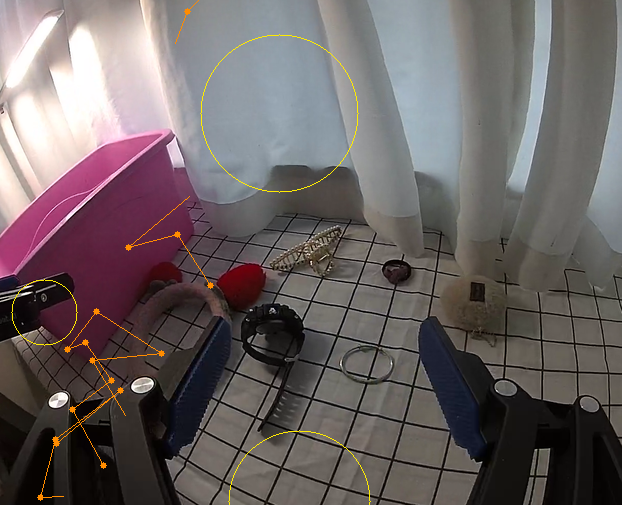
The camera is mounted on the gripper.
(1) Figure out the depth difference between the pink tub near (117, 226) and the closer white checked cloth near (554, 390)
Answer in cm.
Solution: 14
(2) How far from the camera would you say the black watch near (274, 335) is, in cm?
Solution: 36
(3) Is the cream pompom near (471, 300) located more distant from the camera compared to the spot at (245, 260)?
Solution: No.
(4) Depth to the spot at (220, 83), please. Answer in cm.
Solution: 35
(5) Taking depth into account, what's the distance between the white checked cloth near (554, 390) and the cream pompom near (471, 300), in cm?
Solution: 14
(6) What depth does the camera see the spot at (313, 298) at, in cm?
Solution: 39
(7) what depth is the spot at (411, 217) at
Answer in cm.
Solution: 36
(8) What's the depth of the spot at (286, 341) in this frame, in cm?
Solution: 35
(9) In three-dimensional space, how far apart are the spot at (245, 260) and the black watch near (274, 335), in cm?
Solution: 14
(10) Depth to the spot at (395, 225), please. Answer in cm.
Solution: 38
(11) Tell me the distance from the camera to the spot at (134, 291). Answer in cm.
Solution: 42
